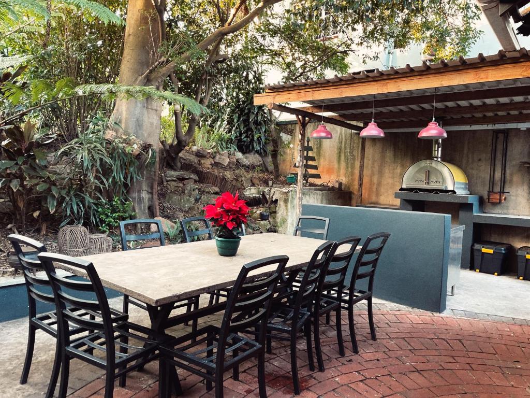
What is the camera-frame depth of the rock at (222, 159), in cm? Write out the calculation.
Opposite edges: (213, 159), (229, 159)
Actual size across the view ≈ 34.0 cm
Size in pixels = 229 − 213 = 16 px
Focal length ≈ 390 px
Depth = focal length × actual size ÷ size in pixels = 390 × 34.0 ÷ 16 = 828.8 cm
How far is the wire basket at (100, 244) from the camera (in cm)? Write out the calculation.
Opposite edges: (89, 244), (112, 244)
Actual size across the view ≈ 25.9 cm
Size in pixels = 112 − 89 = 23 px
Depth = focal length × actual size ÷ size in pixels = 390 × 25.9 ÷ 23 = 439.2 cm
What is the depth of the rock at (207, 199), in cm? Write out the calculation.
Opposite edges: (199, 200), (218, 196)
Actual size across the view ≈ 34.8 cm
Size in pixels = √((218 − 199)² + (200 − 196)²) = 19 px
Depth = focal length × actual size ÷ size in pixels = 390 × 34.8 ÷ 19 = 714.3 cm
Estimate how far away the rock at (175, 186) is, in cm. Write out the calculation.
Opposite edges: (165, 185), (183, 185)
Actual size across the view ≈ 32.2 cm
Size in pixels = 183 − 165 = 18 px
Depth = focal length × actual size ÷ size in pixels = 390 × 32.2 ÷ 18 = 697.7 cm
